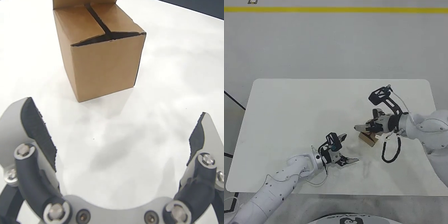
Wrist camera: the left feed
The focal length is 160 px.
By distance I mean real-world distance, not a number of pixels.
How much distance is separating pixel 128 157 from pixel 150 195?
0.040 m

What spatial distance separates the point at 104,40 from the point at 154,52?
0.155m

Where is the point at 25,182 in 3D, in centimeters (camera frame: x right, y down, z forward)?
(-3.6, 3.0, 6.8)

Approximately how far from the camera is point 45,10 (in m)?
0.351

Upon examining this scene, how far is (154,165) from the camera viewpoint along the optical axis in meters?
0.168

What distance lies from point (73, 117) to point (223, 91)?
22.6cm

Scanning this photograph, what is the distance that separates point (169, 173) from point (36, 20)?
0.372 m

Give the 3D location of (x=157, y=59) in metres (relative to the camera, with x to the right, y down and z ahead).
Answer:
(0.080, -0.091, 0.273)

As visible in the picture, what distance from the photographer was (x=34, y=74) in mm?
235

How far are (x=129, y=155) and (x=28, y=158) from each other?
116mm

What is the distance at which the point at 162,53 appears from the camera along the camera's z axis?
28.4 centimetres

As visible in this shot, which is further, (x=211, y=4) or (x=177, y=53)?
(x=211, y=4)

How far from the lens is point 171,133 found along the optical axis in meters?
0.191

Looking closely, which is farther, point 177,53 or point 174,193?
point 177,53

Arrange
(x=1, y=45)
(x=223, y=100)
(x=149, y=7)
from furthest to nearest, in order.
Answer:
(x=149, y=7) > (x=1, y=45) > (x=223, y=100)

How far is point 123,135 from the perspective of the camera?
185mm

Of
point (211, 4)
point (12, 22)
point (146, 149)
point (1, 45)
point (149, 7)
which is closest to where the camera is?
point (146, 149)

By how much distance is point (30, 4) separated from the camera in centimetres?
36.5

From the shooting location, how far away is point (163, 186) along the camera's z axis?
15.6cm

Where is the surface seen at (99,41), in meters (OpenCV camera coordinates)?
(-0.012, -0.069, 0.154)

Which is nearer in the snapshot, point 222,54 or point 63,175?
point 63,175

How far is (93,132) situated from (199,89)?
171 millimetres

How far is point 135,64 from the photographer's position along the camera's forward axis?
196 mm
